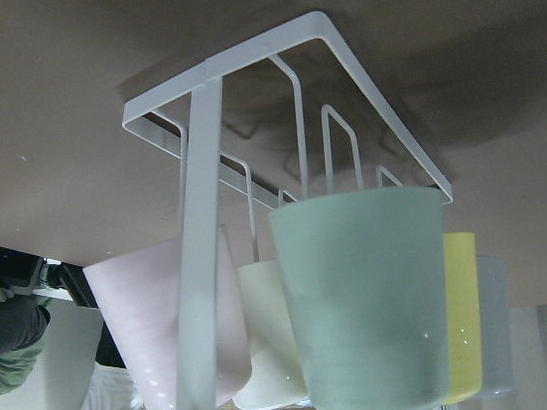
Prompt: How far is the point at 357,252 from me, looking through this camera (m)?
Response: Approx. 0.166m.

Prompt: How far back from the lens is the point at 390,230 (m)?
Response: Approx. 0.167m.

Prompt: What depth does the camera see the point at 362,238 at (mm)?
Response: Approx. 166mm.

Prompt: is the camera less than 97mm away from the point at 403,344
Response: No.

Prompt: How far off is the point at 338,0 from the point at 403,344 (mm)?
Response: Approx. 145mm.

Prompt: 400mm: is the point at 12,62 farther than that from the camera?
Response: No.

